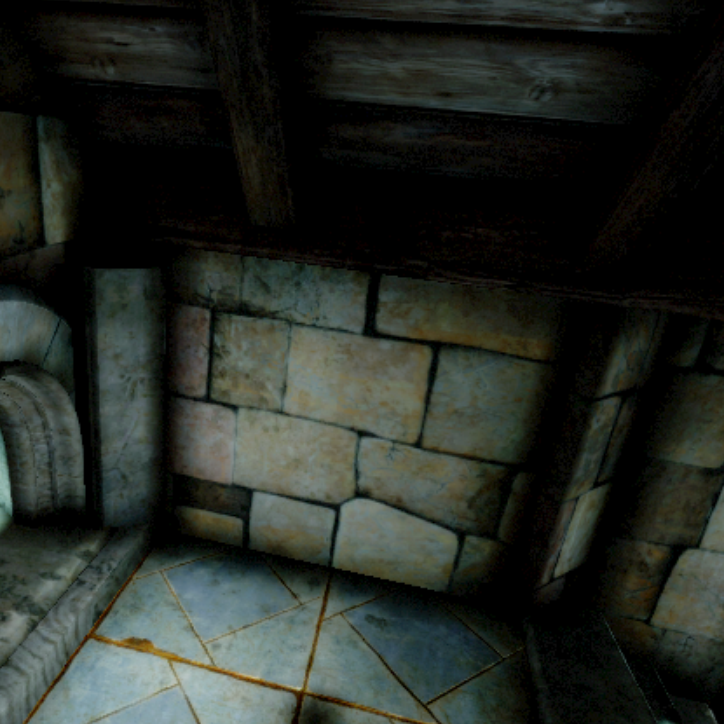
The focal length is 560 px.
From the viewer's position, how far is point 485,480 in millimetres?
2494

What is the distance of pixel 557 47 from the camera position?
1541 millimetres

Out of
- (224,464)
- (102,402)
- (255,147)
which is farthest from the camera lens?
(224,464)

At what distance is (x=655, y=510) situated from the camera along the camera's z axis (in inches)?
108

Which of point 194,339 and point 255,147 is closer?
point 255,147

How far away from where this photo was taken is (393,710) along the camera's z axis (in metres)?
2.07

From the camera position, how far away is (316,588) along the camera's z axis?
258 cm

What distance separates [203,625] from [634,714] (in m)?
1.70

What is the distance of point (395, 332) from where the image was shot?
2.32 m

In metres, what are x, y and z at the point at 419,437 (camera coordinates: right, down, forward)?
(0.23, 0.33, 2.46)

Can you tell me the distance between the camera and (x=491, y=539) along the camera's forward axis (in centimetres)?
259

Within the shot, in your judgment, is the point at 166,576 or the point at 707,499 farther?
the point at 707,499

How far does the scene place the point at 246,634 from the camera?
7.44 feet

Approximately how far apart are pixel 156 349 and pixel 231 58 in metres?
1.24

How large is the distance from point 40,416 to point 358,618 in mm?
1622

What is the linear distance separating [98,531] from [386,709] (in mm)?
1433

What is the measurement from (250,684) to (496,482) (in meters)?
1.29

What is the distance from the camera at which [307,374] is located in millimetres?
2423

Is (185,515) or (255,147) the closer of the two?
(255,147)

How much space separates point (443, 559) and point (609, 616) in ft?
3.20

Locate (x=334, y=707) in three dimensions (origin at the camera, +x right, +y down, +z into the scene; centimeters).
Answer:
(-11, 127, 203)

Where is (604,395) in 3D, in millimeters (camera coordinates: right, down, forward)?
(926, 133, 2303)

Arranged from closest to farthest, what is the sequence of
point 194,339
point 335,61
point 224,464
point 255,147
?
point 335,61, point 255,147, point 194,339, point 224,464
